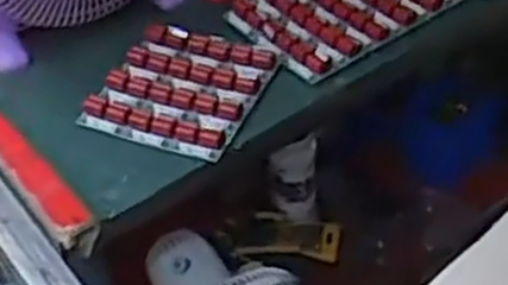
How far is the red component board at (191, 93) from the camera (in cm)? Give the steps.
Opposite edges: (78, 123), (277, 54)
Real size ~ 23.3 cm
Apparent size = sqrt((277 - 78)**2 + (123 - 54)**2) = 211 px
Focal length ~ 950 px
Depth = focal length * real size / apparent size = 950 * 23.3 / 211 = 104.9 cm
